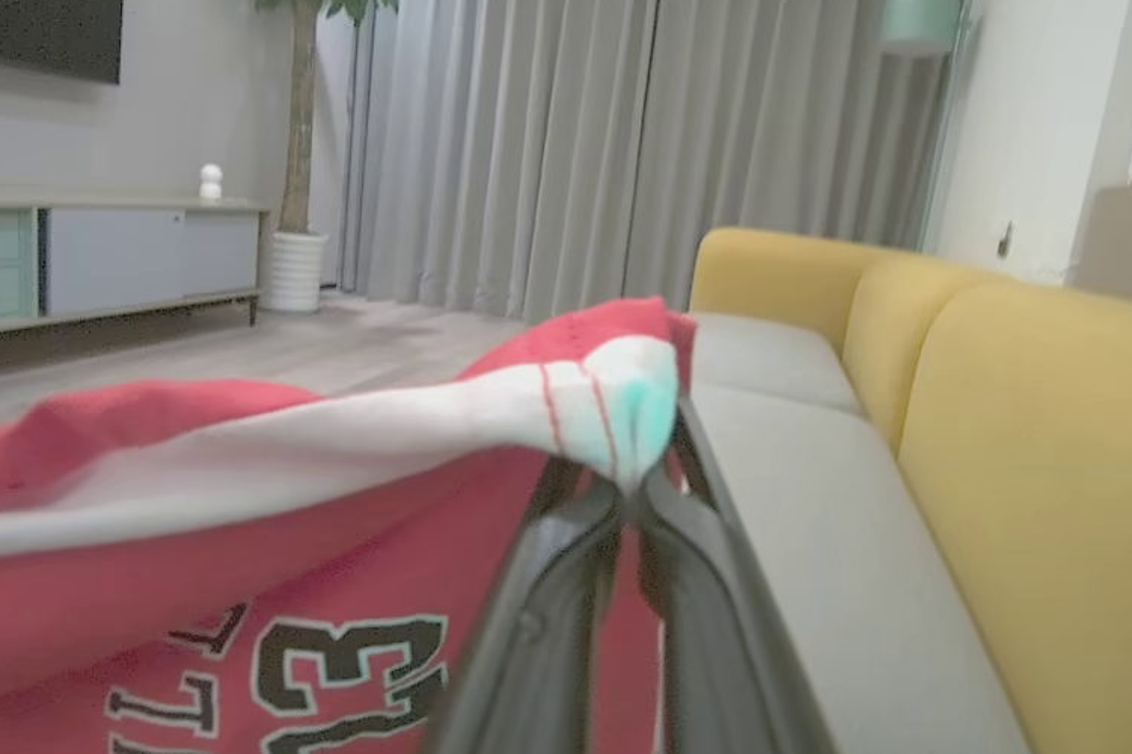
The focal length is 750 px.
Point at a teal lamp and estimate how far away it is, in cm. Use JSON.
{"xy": [920, 18], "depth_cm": 275.3}
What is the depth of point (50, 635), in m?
0.11
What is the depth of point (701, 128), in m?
3.51
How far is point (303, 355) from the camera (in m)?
2.66
